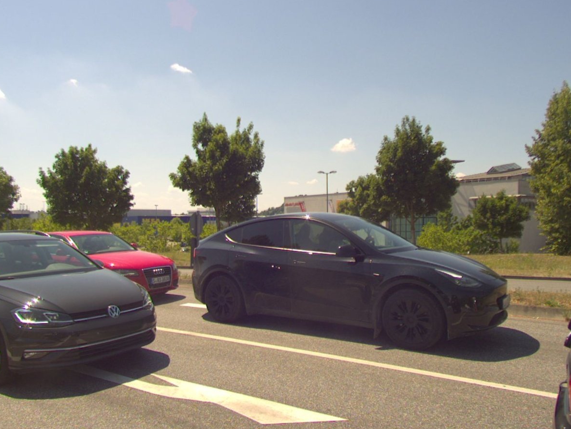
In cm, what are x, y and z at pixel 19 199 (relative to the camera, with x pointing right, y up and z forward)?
(-2302, 126, 4047)

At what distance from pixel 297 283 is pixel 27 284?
3.25 meters

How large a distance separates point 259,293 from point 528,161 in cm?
2366

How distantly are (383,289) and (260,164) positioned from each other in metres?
24.4

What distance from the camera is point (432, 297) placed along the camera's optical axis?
5.55 metres

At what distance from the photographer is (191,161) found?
28653mm

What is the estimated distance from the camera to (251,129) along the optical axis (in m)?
30.0

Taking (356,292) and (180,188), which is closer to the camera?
(356,292)

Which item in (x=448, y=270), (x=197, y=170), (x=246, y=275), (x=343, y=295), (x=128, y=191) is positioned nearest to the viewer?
(x=448, y=270)

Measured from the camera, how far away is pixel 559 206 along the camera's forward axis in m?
24.8

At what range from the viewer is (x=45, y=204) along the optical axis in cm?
3776

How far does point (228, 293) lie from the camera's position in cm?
719

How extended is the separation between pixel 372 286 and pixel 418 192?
2438 cm

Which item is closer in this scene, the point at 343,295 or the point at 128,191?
the point at 343,295

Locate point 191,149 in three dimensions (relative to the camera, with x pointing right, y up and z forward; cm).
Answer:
(-564, 377, 2867)

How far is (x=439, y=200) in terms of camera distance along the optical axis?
2949cm

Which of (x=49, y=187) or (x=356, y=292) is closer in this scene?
(x=356, y=292)

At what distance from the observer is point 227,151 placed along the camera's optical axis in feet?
93.9

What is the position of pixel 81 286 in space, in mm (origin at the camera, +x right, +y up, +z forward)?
(-2016, -697, 4660)

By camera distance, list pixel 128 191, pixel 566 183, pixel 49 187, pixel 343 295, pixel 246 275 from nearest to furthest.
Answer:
pixel 343 295 → pixel 246 275 → pixel 566 183 → pixel 49 187 → pixel 128 191

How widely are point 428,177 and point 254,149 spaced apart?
1060 cm

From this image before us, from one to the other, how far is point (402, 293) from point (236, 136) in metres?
25.3

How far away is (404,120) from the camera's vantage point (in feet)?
97.3
